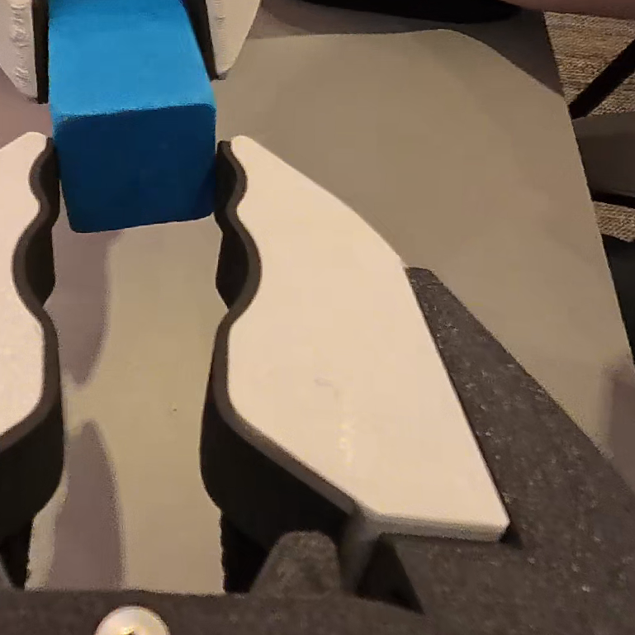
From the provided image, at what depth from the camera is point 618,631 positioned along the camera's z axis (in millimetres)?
70

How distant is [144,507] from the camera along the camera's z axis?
28.4 centimetres

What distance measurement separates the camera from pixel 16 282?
0.272 feet

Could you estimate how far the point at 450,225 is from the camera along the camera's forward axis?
0.373 meters

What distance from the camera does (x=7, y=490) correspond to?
6.9cm

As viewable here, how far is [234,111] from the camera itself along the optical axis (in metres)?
0.354

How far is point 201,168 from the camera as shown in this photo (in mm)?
124

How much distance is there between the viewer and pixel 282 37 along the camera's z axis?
0.379 meters
